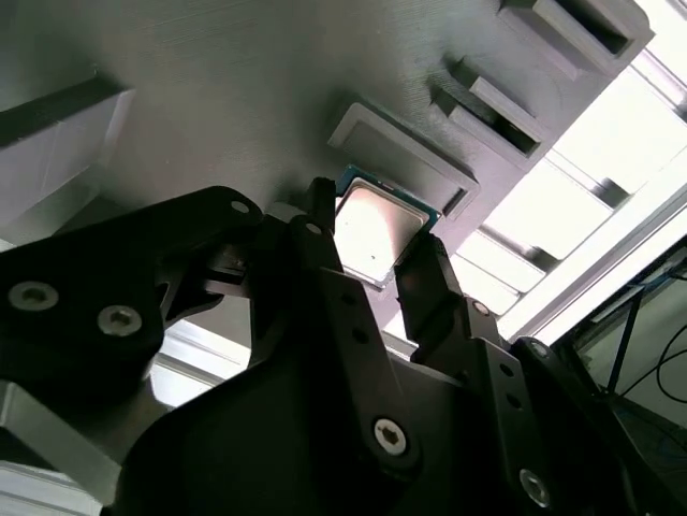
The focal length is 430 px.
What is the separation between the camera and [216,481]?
2.14 inches

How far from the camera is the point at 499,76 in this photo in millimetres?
148

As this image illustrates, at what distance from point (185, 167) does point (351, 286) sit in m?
0.106

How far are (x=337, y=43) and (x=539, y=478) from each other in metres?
0.135

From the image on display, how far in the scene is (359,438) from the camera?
60 mm

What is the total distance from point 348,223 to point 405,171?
0.097ft

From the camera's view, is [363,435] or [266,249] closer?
[363,435]

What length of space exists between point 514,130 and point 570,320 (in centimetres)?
12.0

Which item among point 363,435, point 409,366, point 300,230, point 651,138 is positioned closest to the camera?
point 363,435

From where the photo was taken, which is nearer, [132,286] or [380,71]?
[132,286]

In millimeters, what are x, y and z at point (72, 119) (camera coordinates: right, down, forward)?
(-80, -40, 124)

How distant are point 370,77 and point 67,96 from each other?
9.8 cm

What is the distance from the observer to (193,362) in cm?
23.7

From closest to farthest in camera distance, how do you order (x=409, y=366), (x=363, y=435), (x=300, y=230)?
(x=363, y=435), (x=409, y=366), (x=300, y=230)

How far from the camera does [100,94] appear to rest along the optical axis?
0.142 m

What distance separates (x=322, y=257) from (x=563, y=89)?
0.113m

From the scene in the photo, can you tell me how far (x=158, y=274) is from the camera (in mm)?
86

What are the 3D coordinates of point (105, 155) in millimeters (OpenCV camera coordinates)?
(-92, -39, 163)

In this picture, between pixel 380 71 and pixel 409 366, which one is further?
pixel 380 71

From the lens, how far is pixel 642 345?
3.916ft

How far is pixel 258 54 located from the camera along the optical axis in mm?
145

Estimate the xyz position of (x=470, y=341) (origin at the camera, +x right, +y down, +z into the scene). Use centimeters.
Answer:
(3.1, 2.1, 10.3)

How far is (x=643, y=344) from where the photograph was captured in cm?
119.1
